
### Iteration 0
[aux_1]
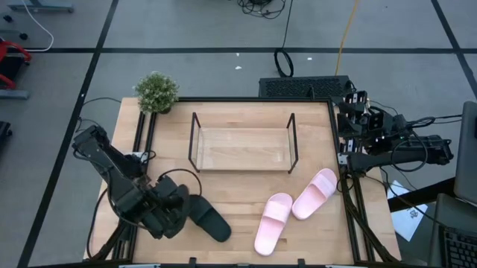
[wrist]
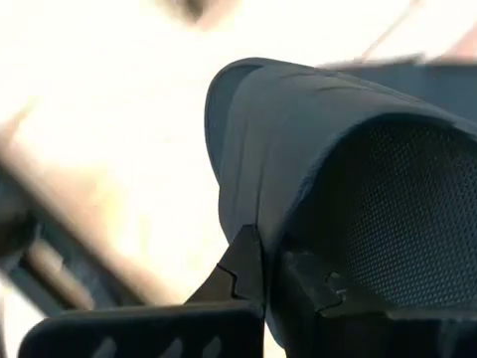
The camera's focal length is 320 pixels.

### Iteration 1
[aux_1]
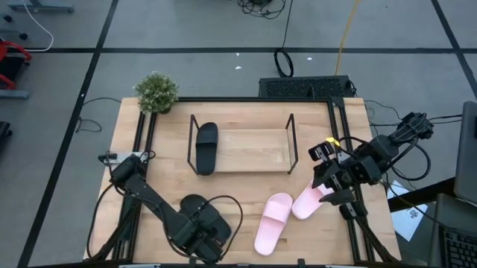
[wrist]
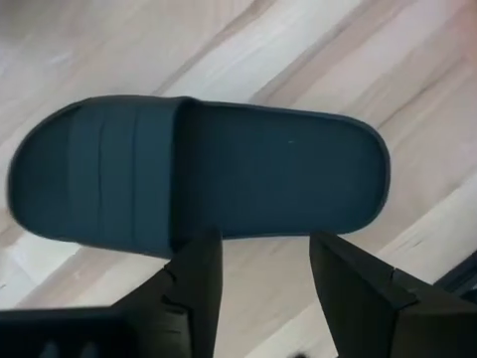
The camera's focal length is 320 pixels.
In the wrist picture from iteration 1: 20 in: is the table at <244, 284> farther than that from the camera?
Nope

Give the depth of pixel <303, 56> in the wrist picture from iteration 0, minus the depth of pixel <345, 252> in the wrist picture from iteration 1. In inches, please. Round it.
8 in

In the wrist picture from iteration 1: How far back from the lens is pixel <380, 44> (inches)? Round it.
9 in

